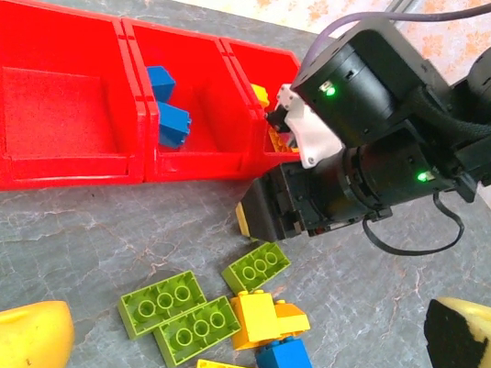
### In terms of the image's left and right, which way does the big blue brick located at (175, 121) go to reach the three-bin red tray located at (72, 109)?
Left.

### Which lateral direction should the green lego located at (149, 306) be displaced in so that it is horizontally centred in the frame, the camera remaining stationary?
Right.

### The big blue brick located at (175, 121) doesn't move. Which direction in the frame, up or down, does the green lego located at (149, 306) have to travel to reach it?
Up.

